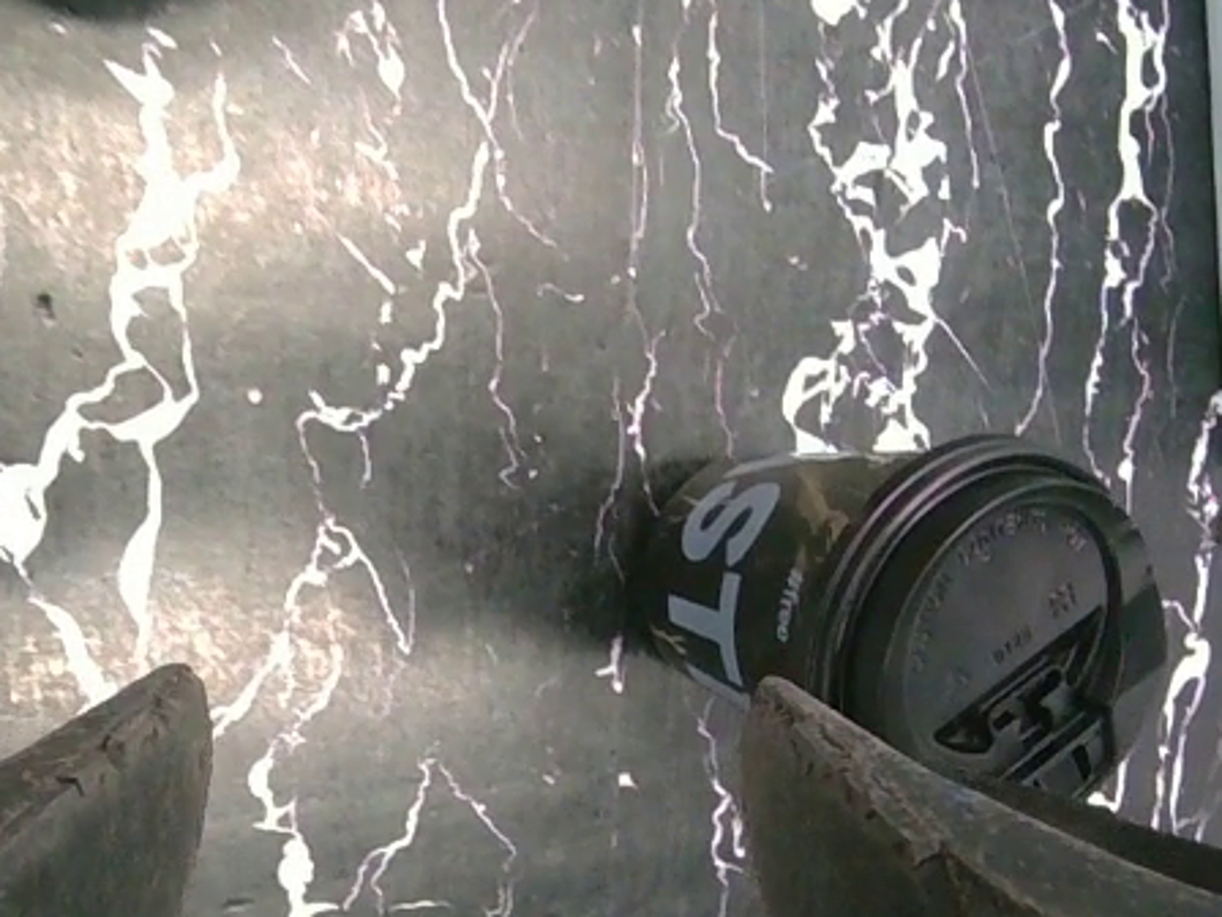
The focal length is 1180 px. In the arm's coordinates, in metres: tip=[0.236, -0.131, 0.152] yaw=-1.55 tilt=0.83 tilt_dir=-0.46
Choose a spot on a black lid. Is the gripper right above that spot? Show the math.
Black lid: at (1005, 629)
Where the gripper would land: (199, 545)
Offset right in the image: about 0.139 m
Offset up in the image: about -0.012 m
Image right, in the arm's axes = (cos(yaw), sin(yaw)) = (cos(-1.55), sin(-1.55)) = (0.021, -1.000)
Image up, in the arm's axes = (-sin(yaw), cos(yaw)) = (1.000, 0.021)
Move = offset right * image right + offset up * image up = 0.139 * (0.021, -1.000) + (-0.012) * (1.000, 0.021) = (-0.009, -0.139) m
New position = tip + move = (0.236, -0.131) + (-0.009, -0.139) = (0.227, -0.270) m
Length of the move = sqrt((-0.009)^2 + (-0.139)^2) = 0.139 m
Lined up (within 0.02 m)? 0.139 >= 0.02, so no
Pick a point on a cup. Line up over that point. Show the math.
Cup: at (923, 585)
Where the gripper would land: (199, 545)
Offset right in the image: about 0.115 m
Offset up in the image: about 0.000 m
Image right, in the arm's axes = (cos(yaw), sin(yaw)) = (cos(-1.55), sin(-1.55)) = (0.021, -1.000)
Image up, in the arm's axes = (-sin(yaw), cos(yaw)) = (1.000, 0.021)
Move = offset right * image right + offset up * image up = 0.115 * (0.021, -1.000) + 0.000 * (1.000, 0.021) = (0.002, -0.115) m
New position = tip + move = (0.236, -0.131) + (0.002, -0.115) = (0.238, -0.246) m
Length of the move = sqrt(0.002^2 + (-0.115)^2) = 0.115 m
Lined up to begin with (within 0.02 m)? 0.115 >= 0.02, so no
